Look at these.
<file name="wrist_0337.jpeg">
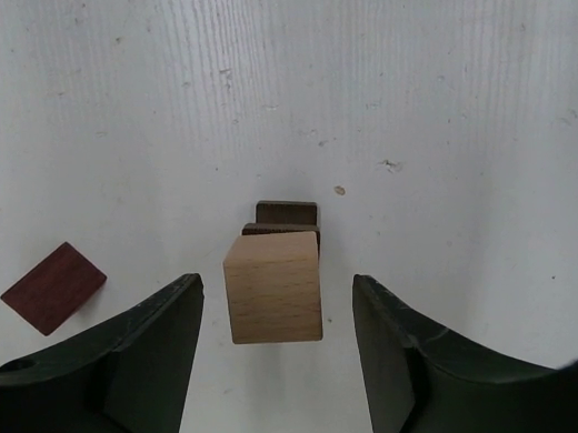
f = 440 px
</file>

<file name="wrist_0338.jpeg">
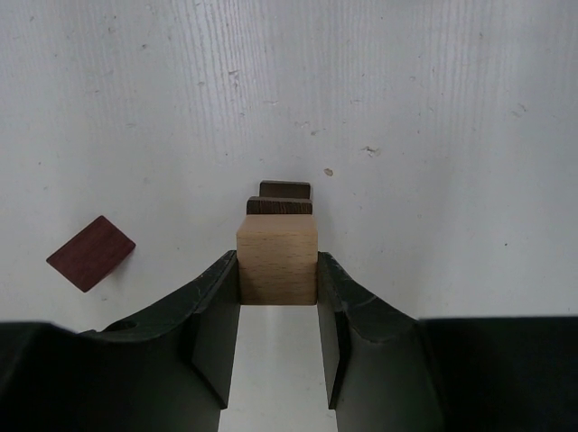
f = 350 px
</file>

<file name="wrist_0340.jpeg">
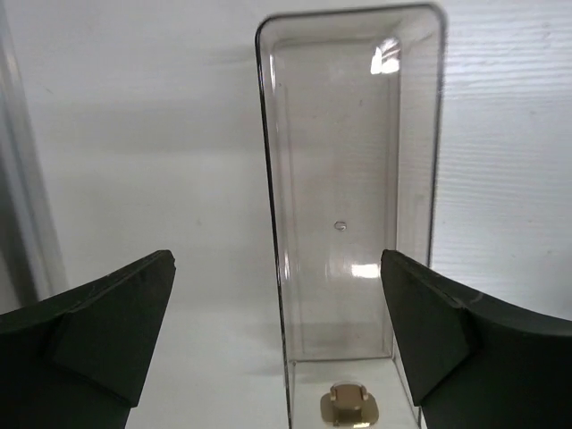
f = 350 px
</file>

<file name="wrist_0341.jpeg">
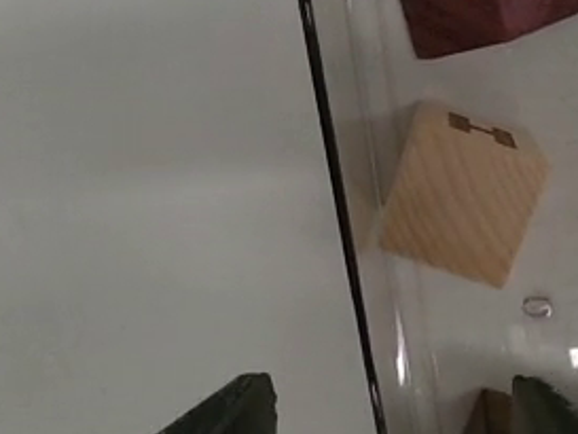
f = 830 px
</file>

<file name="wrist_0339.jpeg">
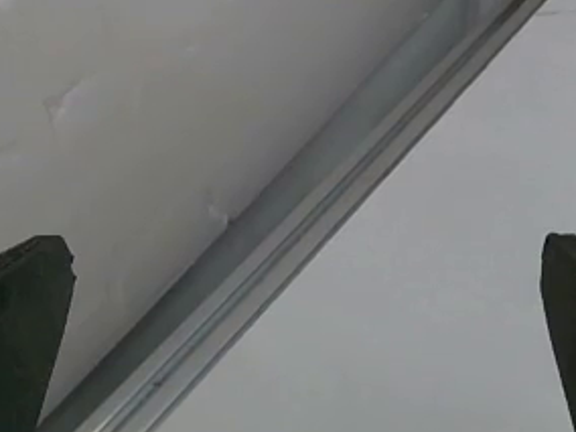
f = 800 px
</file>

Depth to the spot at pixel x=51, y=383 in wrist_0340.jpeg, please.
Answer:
75 mm.
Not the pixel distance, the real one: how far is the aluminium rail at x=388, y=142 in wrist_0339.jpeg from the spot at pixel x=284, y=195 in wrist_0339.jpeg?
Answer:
107 mm.
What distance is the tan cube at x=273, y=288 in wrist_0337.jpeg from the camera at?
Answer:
135 mm.
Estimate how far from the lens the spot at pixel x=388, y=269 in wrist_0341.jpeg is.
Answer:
213 mm.
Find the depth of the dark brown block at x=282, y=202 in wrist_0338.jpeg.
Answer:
160 mm.
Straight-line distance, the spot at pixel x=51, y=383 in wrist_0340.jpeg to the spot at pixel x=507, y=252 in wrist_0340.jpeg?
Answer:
252 mm.
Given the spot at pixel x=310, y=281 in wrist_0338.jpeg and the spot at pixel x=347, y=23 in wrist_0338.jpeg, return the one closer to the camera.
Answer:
The spot at pixel x=310, y=281 in wrist_0338.jpeg.
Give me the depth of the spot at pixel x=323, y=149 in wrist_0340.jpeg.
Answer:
213 mm.
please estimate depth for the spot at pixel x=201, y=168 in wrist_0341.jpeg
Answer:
213 mm.
